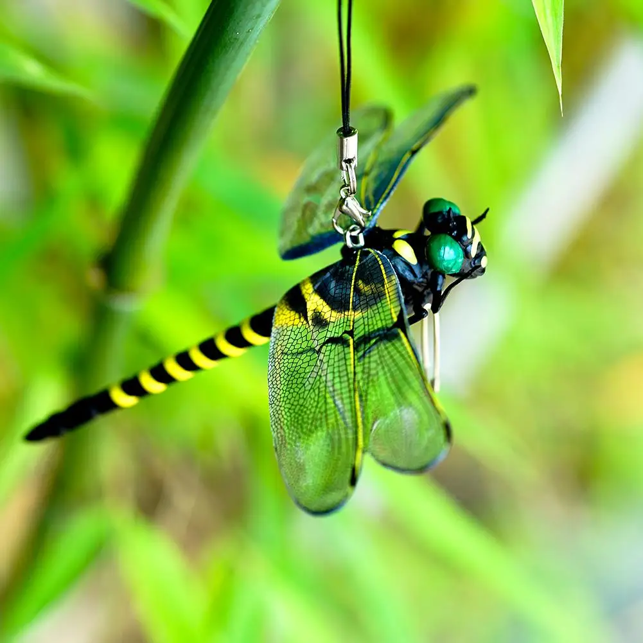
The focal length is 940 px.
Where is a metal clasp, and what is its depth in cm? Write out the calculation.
Pixel: (349, 191)
Endpoints: (340, 127), (352, 248)
Size in pixels = sqrt((352 - 340)^2 + (248 - 127)^2) = 122 px
Physical size: about 3.2 cm
Depth = focal length * physical size / size in pixels = 940 * 3.2 / 122 = 24.7 cm
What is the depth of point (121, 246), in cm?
27.5
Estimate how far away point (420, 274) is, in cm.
27.2
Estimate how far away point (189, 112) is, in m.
0.23
